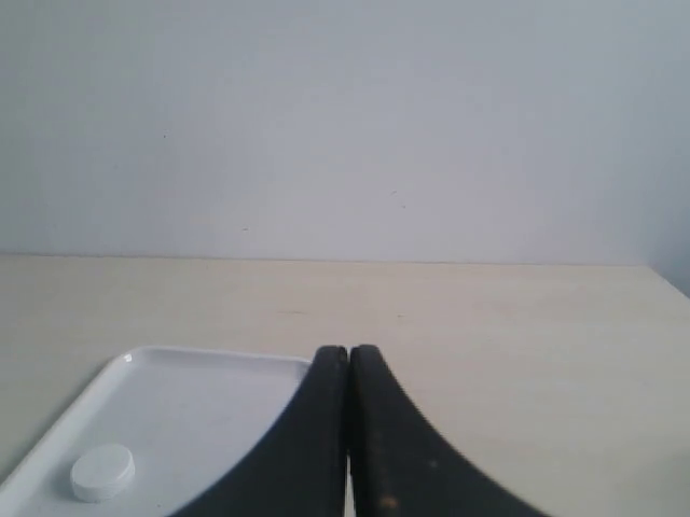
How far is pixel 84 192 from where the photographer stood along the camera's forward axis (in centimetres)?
67.2

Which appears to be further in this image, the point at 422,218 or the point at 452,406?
the point at 422,218

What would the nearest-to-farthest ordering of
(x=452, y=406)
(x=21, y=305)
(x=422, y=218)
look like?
(x=452, y=406)
(x=21, y=305)
(x=422, y=218)

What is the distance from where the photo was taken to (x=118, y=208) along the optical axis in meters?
0.681

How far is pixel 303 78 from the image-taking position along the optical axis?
1.994ft

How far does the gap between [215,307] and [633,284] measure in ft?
1.679

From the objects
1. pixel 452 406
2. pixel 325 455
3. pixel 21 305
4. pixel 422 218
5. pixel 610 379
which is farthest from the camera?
pixel 422 218

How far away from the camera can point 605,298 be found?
63.2 centimetres

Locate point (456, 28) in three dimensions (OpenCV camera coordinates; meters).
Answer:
(0.124, -0.229, 0.583)

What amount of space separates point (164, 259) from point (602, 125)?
0.571 metres

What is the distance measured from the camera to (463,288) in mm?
650

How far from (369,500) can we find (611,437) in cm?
42.5

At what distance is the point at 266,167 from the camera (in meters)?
0.655

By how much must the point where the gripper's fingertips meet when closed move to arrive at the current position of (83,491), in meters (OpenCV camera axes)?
(-0.171, 0.132, 0.230)

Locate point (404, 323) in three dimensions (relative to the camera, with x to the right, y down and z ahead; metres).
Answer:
(0.066, 0.092, 0.570)

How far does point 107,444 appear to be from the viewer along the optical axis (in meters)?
0.399

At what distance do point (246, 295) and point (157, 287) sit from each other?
0.357ft

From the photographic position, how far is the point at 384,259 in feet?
2.331

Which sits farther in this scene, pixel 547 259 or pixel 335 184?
pixel 547 259

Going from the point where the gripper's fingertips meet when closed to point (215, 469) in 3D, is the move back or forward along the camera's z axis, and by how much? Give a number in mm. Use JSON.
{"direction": "forward", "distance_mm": 259}

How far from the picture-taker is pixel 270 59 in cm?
59.9

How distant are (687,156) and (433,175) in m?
0.302

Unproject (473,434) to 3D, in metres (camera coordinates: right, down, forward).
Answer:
(0.102, 0.154, 0.418)

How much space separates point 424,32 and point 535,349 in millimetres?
355

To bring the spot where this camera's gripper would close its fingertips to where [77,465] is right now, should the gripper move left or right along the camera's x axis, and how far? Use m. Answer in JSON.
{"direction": "left", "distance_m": 0.183}

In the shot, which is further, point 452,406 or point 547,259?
point 547,259

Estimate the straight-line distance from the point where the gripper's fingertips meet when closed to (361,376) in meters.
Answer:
0.022
